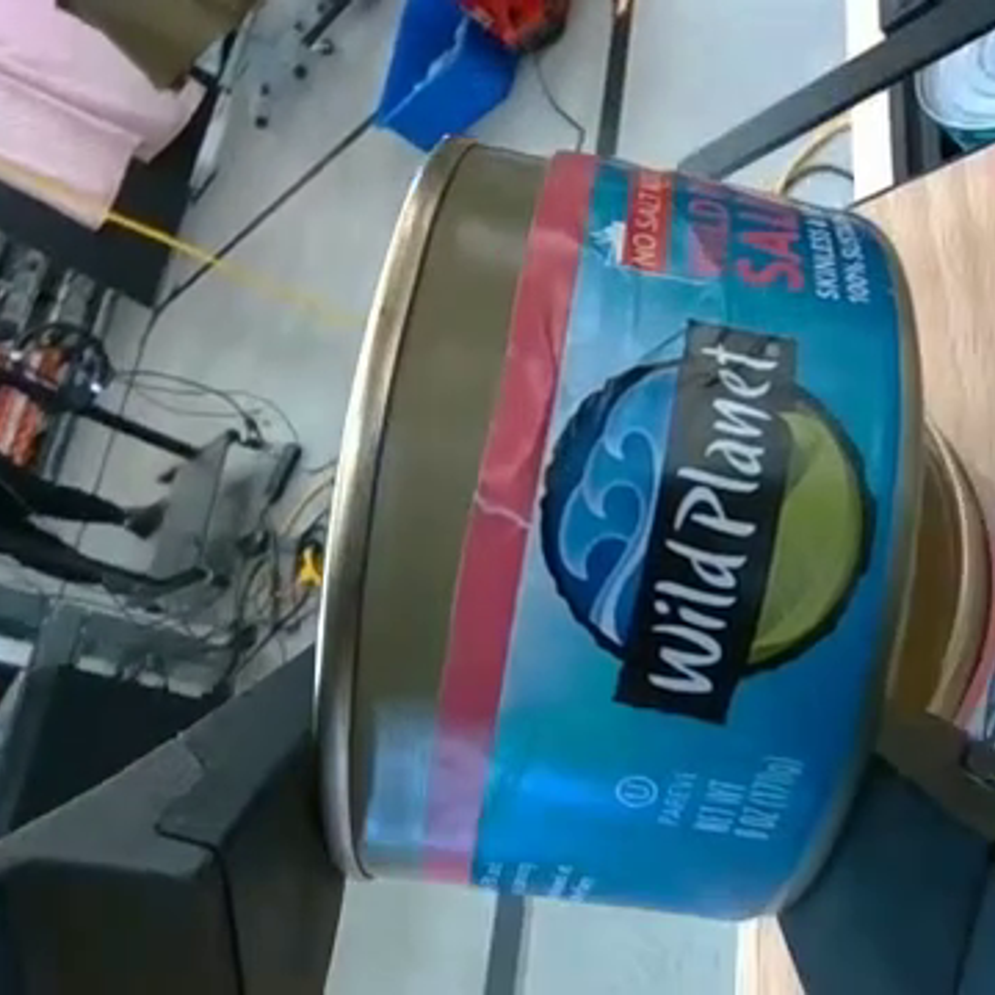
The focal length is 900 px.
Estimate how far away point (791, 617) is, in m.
0.071
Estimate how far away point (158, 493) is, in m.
3.519
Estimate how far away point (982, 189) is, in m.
0.184
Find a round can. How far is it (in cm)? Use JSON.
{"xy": [626, 526], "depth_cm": 7.0}
